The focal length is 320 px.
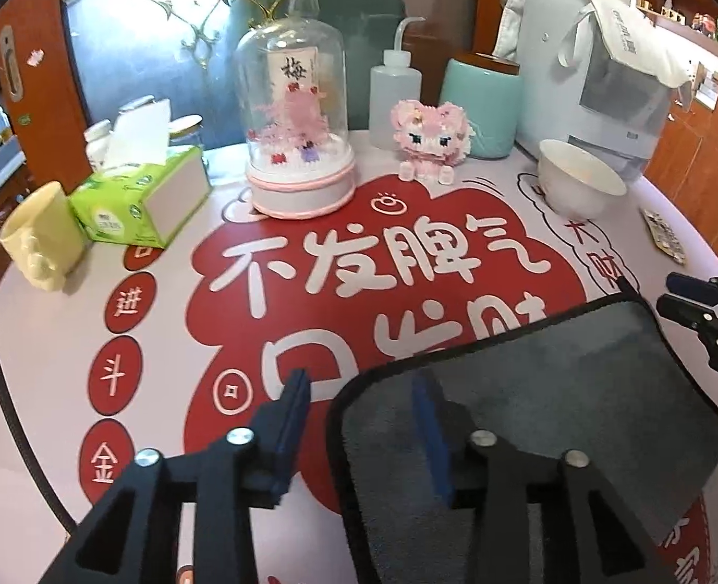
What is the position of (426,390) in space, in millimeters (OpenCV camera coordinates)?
(22, 32, 100)

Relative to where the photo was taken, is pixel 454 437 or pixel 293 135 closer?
pixel 454 437

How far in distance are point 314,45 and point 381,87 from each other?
0.137 meters

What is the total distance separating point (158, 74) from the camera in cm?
31.0

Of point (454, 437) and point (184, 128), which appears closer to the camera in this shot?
point (454, 437)

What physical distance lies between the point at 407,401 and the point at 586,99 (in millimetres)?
389

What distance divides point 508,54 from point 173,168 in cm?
45.9

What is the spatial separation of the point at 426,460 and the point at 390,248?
0.543 ft

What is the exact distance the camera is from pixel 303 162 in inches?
10.26

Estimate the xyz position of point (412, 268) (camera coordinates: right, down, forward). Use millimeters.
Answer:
(41, -18, 244)

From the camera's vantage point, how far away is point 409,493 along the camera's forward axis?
0.435 feet

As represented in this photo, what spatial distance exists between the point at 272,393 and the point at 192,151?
0.244 meters

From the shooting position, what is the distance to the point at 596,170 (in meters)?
0.291

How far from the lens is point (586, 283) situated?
0.240 meters

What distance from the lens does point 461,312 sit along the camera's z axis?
0.218m

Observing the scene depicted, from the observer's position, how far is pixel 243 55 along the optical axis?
0.190 m

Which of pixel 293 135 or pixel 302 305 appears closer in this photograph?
pixel 302 305

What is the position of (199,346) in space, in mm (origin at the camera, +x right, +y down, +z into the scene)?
(-107, 36, 195)

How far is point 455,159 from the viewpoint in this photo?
33.3cm

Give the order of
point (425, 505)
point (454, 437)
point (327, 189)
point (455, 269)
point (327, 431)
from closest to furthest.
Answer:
point (454, 437) → point (425, 505) → point (327, 431) → point (455, 269) → point (327, 189)

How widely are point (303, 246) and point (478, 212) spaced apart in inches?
6.82

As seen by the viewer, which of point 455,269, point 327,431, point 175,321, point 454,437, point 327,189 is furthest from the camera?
point 327,189

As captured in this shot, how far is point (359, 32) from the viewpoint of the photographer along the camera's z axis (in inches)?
12.65
